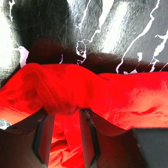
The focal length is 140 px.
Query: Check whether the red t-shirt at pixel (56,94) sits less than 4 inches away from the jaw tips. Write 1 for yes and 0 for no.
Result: 1
